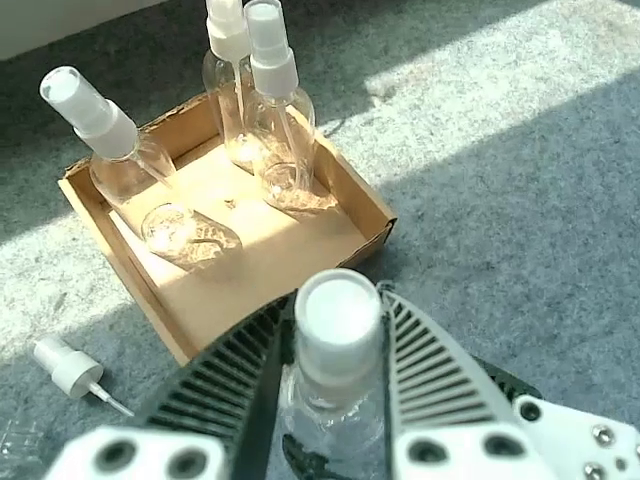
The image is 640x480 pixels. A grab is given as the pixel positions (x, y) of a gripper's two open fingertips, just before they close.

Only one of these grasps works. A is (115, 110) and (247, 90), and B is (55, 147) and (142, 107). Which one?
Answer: B

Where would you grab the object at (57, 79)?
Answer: [[35, 173], [158, 88]]

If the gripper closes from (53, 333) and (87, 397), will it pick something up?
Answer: No

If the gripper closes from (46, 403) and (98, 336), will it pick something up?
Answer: Yes

